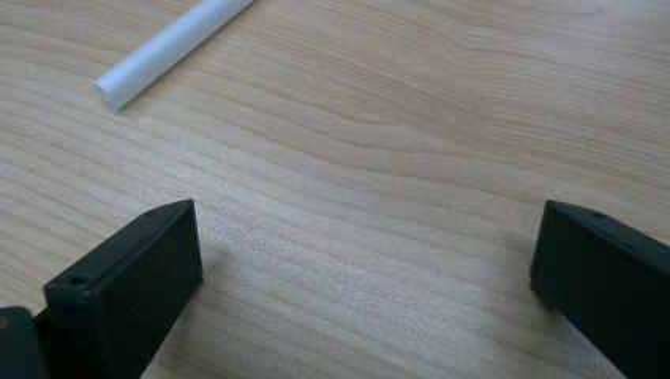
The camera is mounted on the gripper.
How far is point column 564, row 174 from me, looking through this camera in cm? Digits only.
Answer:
11.4
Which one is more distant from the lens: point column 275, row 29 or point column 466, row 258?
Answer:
point column 275, row 29
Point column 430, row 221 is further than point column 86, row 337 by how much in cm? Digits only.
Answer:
5.3
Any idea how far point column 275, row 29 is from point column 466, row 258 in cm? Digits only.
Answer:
11.5
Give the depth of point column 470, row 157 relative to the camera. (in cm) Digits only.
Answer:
11.6
